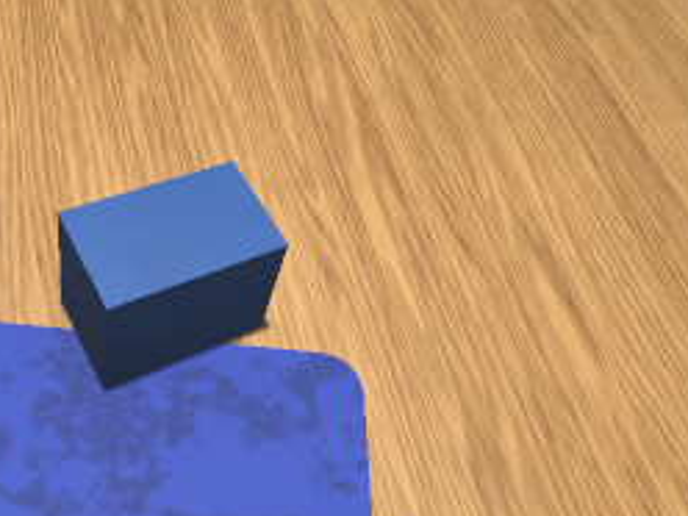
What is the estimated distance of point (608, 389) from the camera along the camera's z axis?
1.078ft

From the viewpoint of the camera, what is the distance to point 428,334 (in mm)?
322

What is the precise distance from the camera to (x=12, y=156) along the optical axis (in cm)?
32.1

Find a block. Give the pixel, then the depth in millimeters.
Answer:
(167, 270), 247 millimeters

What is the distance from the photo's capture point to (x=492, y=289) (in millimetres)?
343

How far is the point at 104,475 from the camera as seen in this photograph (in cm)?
25.8
